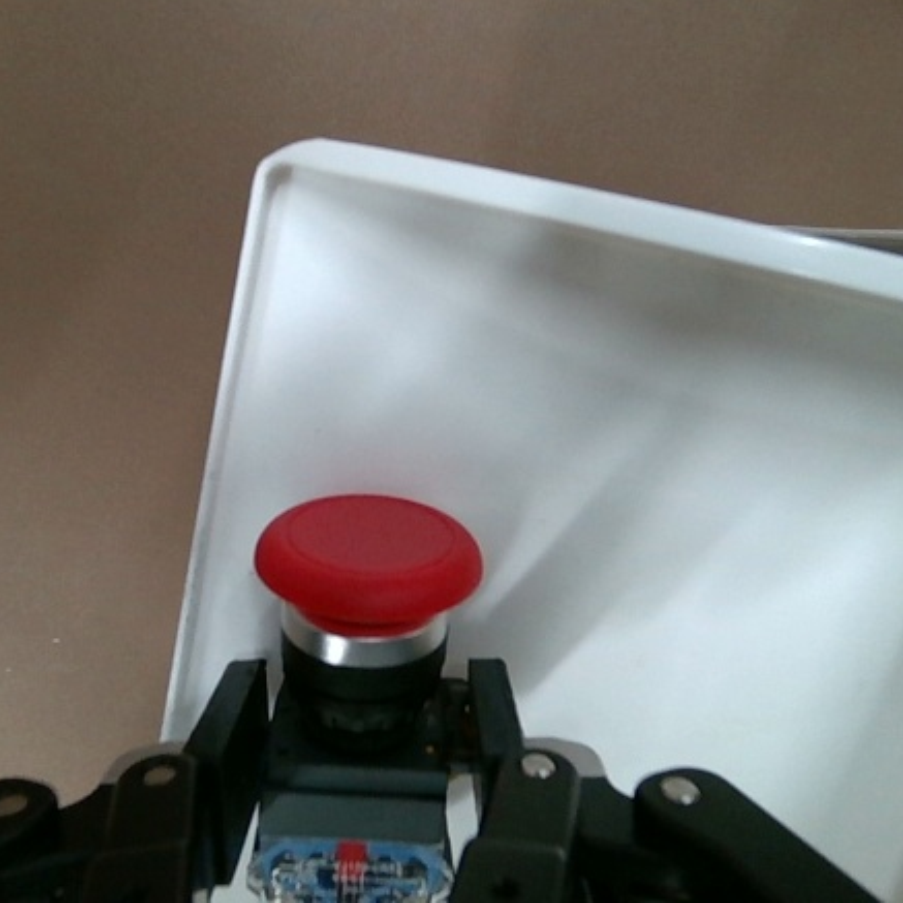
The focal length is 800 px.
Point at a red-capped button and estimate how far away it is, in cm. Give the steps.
Location: (368, 567)
Edges: (257, 565), (480, 565)
Apparent span = 480 - 257 = 223 px
Physical span ≈ 3.8 cm
Distance from the camera = focal length · physical span / apparent span = 800 · 3.8 / 223 = 13.6 cm
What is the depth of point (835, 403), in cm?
14.4
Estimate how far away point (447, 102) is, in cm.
27.9
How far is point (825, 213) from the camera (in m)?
0.294
